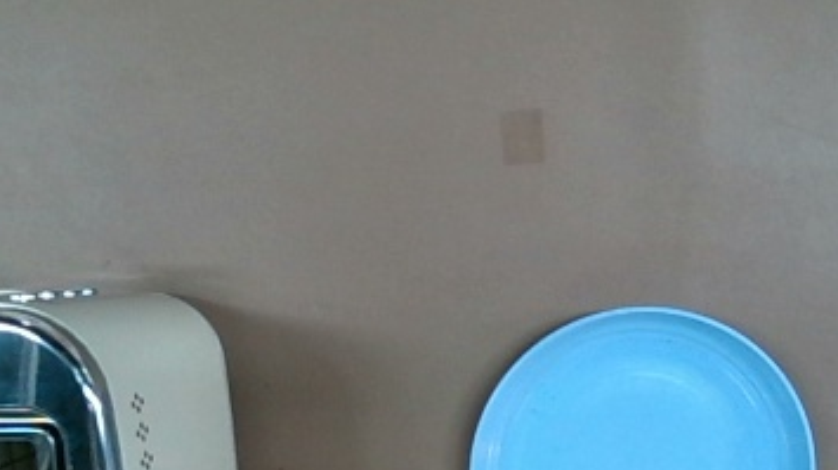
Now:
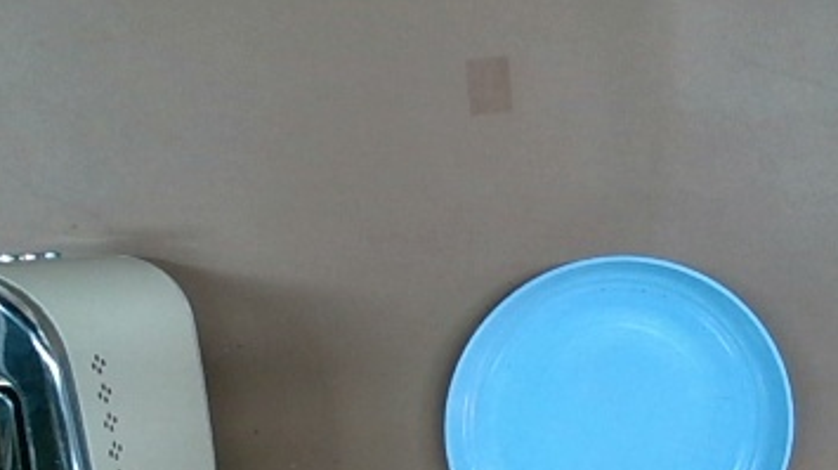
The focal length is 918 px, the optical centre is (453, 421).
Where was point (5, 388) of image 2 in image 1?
[48, 425]
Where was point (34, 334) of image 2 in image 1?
[78, 372]
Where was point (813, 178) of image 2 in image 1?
[837, 235]
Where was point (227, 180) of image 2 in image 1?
[261, 222]
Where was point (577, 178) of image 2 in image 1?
[605, 229]
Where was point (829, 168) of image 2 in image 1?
out of view
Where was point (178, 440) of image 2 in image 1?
out of view
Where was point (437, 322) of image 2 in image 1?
[464, 366]
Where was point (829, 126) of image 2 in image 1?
out of view
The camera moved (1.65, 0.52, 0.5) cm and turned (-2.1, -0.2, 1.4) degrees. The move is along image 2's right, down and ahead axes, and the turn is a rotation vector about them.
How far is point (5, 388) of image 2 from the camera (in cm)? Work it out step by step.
In image 1: (48, 425)
Lens distortion: small
With the camera's turn undone = (48, 425) rotated by (2.1, 0.2, -1.4) degrees = (52, 401)
Disparity in x = 52 − 5 = 47 px
Pixels from centre = 52 − 453 = -401 px
Depth = (focal length × move right − pixels from centre × move ahead) / disparity = (918 × 1.65 − (-401) × 0.5) / 47 = (1514.7 − (-200.5)) / 47 = 1715.2 / 47 = 36.5 cm
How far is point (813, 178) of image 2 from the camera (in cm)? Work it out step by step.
In image 1: (837, 235)
Lens distortion: small
With the camera's turn undone = (837, 235) rotated by (2.1, 0.2, -1.4) degrees = (839, 190)
Disparity in x = 839 − 813 = 26 px
Pixels from centre = 839 − 453 = 386 px
Depth = (focal length × move right − pixels from centre × move ahead) / disparity = (918 × 1.65 − 386 × 0.5) / 26 = (1514.7 − 193) / 26 = 1321.7 / 26 = 50.8 cm
